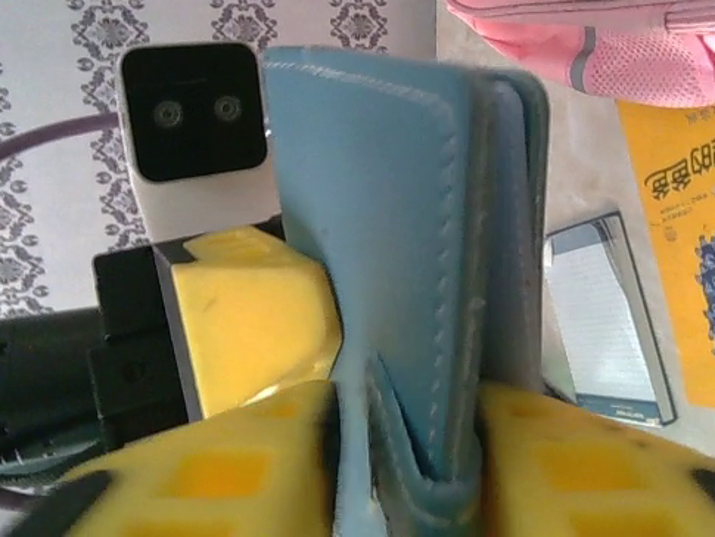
Q1. From the camera's perspective, should a hand pushing the white-grey notepad at (605, 314) sideways toward the gripper start on its left or right side?
A1. right

Q2. Which side of the image, right or left, is farther from the white-grey notepad at (605, 314)?
A2. left

